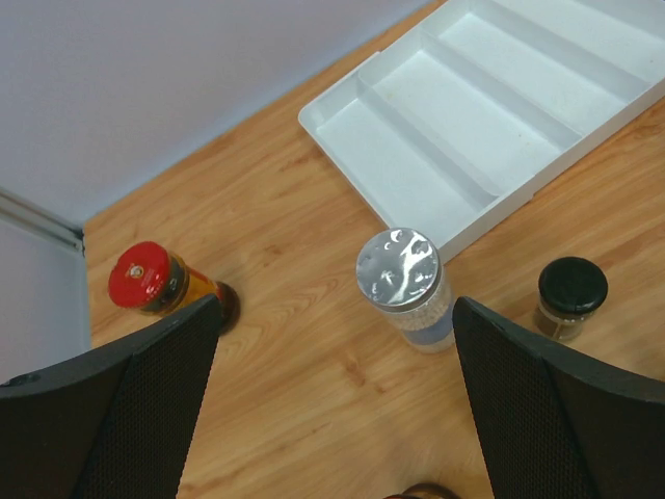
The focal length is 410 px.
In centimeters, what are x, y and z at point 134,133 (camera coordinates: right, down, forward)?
(-30.1, -17.5, 59.1)

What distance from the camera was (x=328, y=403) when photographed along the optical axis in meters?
0.40

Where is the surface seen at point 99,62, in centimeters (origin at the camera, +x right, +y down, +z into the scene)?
(-30.0, -23.7, 50.0)

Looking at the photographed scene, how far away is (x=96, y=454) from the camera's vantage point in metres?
0.07

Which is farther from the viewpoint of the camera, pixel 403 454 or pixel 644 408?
pixel 403 454

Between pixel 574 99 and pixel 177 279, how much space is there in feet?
1.48

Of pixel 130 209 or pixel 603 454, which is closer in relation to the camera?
pixel 603 454

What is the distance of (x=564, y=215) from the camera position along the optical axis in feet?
1.28

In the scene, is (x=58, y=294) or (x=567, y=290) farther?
(x=58, y=294)

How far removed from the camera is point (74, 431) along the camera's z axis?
2.67 inches

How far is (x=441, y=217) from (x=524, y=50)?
0.24m

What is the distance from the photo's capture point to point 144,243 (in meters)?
0.38

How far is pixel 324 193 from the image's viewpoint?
0.51 meters

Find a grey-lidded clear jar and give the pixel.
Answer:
[403, 282]

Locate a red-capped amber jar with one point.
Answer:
[157,281]

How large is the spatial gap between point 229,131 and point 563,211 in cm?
47.5

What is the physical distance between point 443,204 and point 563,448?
37.8 centimetres

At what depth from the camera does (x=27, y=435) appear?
0.06 metres

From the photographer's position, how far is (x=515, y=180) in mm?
418
